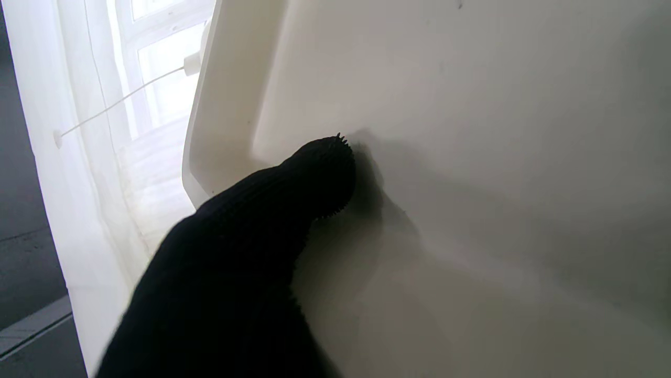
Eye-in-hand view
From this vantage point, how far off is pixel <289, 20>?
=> Roughly 152 millimeters.
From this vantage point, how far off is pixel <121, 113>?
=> Roughly 470 millimeters.
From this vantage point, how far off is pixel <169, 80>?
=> Roughly 428 millimeters.
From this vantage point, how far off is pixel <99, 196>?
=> Roughly 517 millimeters.
